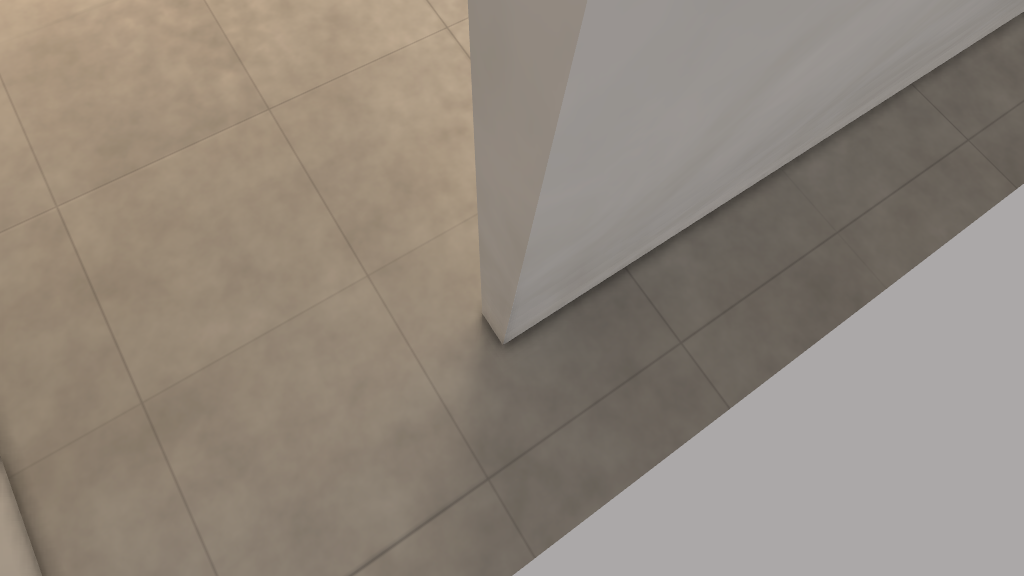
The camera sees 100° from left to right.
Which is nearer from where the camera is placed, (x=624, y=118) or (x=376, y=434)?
(x=624, y=118)

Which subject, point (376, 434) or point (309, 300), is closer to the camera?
point (376, 434)

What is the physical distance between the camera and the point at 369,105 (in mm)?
1292

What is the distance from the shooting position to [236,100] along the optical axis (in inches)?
50.08

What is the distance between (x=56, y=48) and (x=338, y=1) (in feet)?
2.71

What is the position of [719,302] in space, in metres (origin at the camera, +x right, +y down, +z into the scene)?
(0.566, 0.040, 1.185)

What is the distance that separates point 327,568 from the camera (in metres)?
0.96

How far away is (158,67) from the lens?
1.29 m

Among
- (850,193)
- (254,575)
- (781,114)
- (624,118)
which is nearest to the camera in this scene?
(624,118)

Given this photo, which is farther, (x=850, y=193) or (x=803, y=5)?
(x=850, y=193)

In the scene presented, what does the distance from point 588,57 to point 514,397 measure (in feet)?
3.13

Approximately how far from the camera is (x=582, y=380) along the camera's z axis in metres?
1.11

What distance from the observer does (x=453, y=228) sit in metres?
1.20

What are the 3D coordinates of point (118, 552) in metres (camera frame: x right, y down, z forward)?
(-0.861, 0.579, 0.950)

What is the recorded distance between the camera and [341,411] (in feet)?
3.46

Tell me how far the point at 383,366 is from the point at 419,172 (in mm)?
552

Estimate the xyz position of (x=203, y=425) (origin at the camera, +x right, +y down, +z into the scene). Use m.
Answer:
(-0.731, 0.326, 1.029)

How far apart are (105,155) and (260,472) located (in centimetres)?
98.1

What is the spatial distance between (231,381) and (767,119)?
1.22 m

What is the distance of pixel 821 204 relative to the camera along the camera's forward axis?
1.29 meters

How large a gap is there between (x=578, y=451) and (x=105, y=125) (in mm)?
1575

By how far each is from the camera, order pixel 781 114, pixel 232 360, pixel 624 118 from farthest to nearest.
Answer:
pixel 232 360
pixel 781 114
pixel 624 118

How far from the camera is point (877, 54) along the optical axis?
64.9 centimetres
